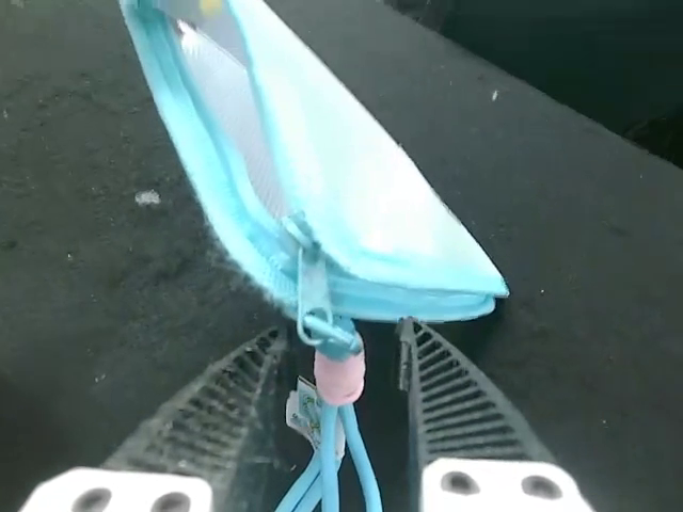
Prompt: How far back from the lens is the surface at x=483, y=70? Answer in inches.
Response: I'd say 17.4 in.

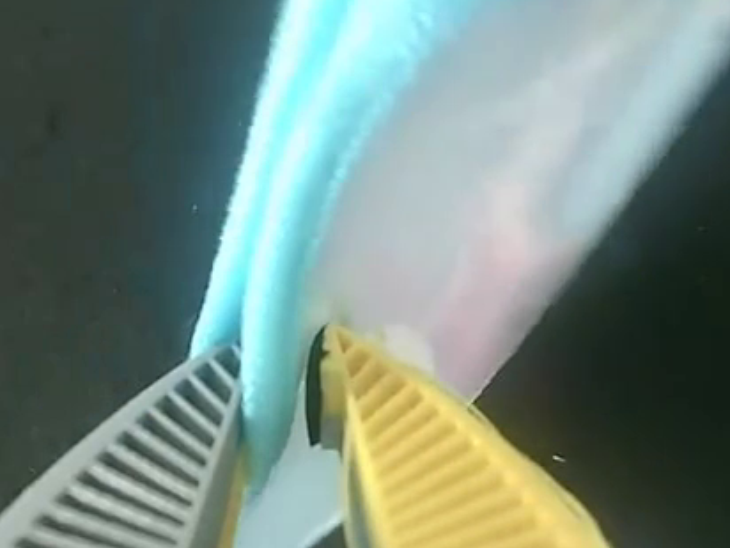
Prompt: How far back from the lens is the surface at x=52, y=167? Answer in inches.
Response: I'd say 15.0 in.

